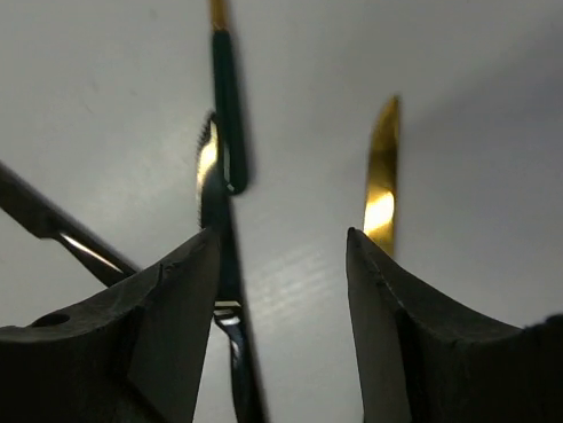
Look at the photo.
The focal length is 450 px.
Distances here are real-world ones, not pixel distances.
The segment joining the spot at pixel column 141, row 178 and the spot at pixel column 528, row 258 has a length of 8.2 inches.
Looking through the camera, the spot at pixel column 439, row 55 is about 8.2 inches away.
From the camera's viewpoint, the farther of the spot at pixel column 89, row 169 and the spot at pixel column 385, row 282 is the spot at pixel column 89, row 169.
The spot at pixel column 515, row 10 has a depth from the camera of 7.8 inches.
